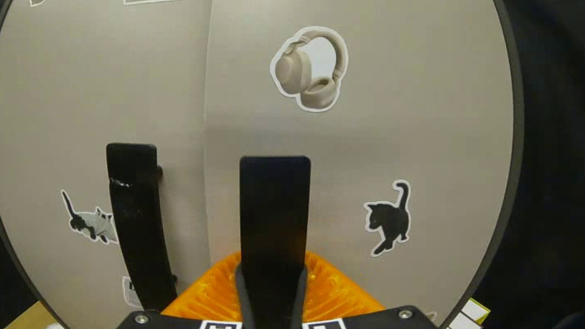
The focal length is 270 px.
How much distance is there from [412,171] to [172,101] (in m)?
0.170

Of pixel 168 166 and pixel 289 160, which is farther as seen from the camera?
pixel 168 166

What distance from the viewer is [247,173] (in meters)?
0.116

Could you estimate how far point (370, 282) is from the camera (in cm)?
18.5

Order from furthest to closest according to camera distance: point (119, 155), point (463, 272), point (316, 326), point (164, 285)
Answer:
point (463, 272), point (164, 285), point (119, 155), point (316, 326)

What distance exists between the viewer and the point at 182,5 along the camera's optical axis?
0.137 meters

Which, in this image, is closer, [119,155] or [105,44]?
[119,155]

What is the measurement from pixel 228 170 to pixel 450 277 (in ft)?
0.757

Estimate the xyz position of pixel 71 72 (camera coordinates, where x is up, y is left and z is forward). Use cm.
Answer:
(7.1, 16.5, 13.3)

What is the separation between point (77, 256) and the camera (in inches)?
6.30

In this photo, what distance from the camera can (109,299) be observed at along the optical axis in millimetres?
173

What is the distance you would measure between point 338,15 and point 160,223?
181 mm

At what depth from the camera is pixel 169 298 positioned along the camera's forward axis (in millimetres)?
134

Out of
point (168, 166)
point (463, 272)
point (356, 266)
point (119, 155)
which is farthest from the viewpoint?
point (463, 272)

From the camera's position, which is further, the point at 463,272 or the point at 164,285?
the point at 463,272

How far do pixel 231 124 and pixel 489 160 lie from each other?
211mm

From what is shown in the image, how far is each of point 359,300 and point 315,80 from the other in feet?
0.449

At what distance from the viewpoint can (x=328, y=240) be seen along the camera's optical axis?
0.172m

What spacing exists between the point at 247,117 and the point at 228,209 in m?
0.066

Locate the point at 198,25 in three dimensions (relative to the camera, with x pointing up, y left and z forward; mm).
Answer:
(102, 61, 142)

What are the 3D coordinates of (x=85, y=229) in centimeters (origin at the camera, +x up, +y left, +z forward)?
(-6.7, 16.1, 15.7)

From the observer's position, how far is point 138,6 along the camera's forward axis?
0.432 feet

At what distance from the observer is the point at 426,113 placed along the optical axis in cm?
16.7
